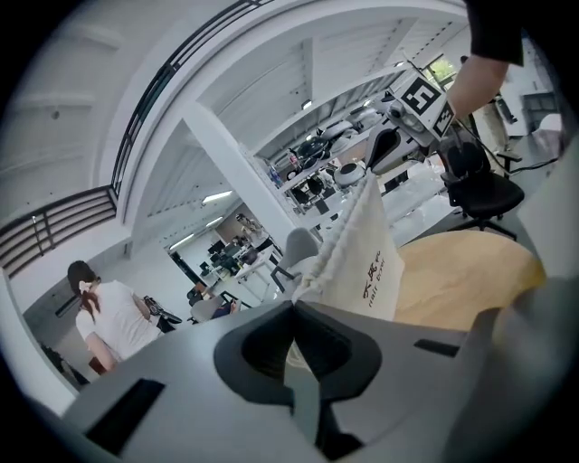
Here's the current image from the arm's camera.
Q1. Could you estimate how far point column 176, row 271 is from the camera? No need to be exact. Don't use digits.
A1. ten feet

Q2. what is distance of point column 184, row 284 to the camera
No need to be exact. Don't use digits.
A2. ten feet

Q3. is point column 173, row 238 more distant from the lens than point column 223, row 194
(yes/no)
A3. yes

